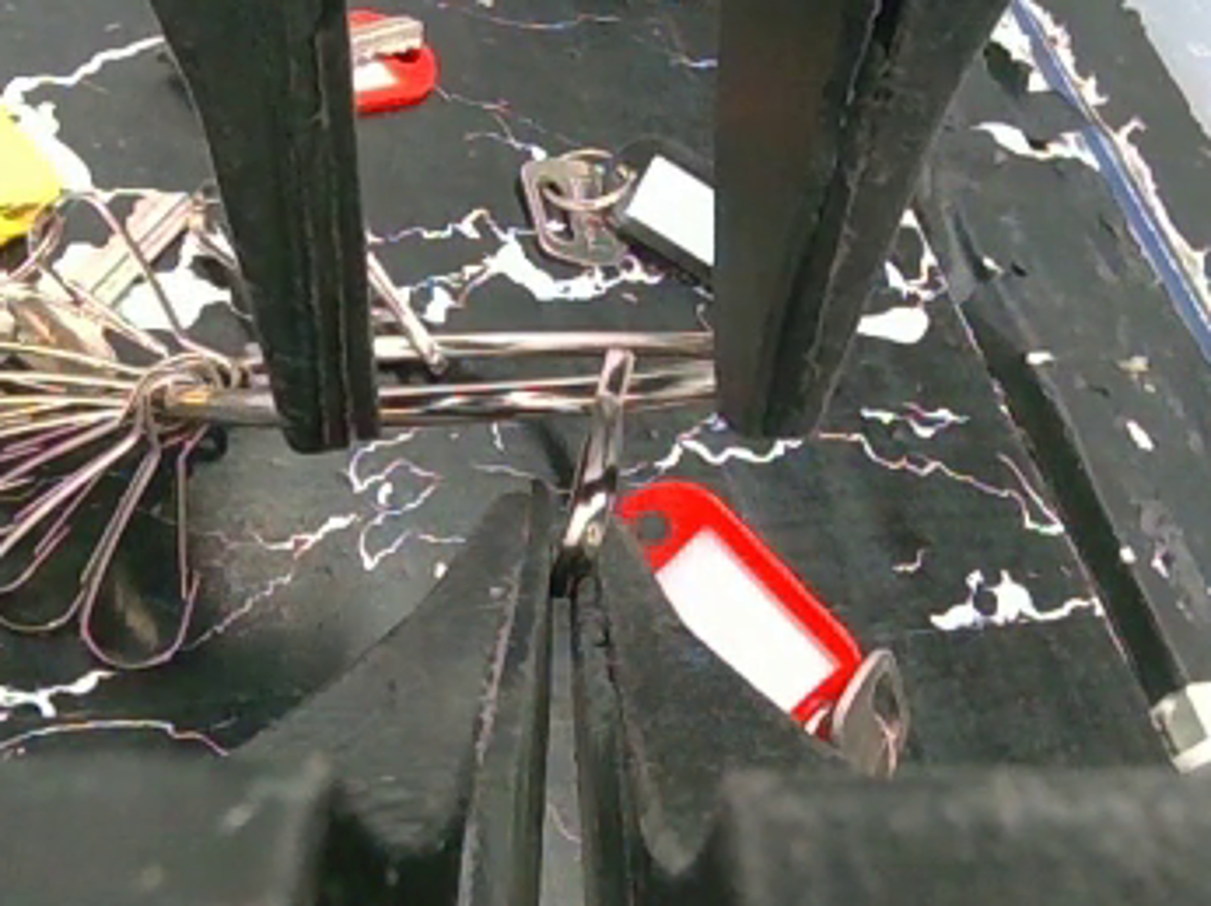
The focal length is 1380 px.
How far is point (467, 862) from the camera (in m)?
0.058
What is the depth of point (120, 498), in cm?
19.3
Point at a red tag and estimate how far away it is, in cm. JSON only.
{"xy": [729, 585], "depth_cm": 21.5}
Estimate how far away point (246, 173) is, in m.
0.107
